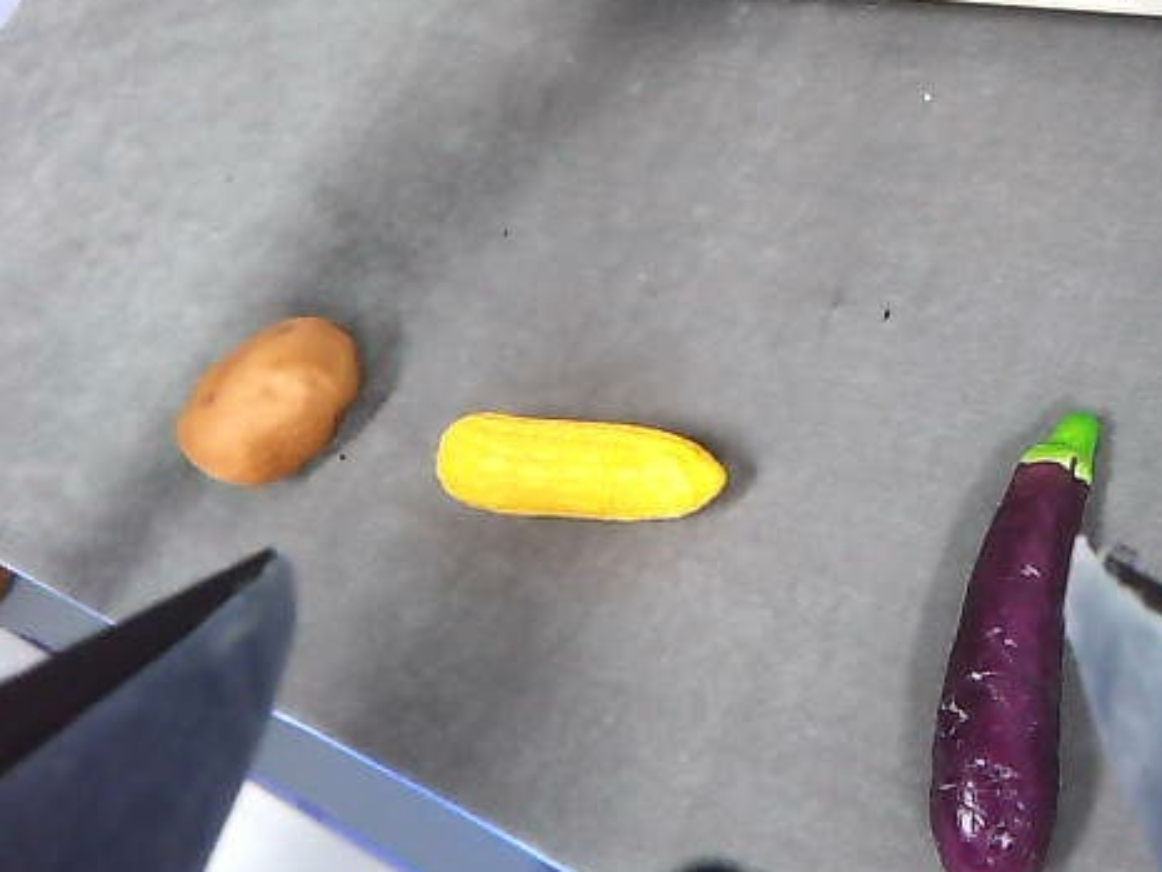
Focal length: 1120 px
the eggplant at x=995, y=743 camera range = 14 inches
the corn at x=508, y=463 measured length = 5 inches
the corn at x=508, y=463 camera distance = 19 inches
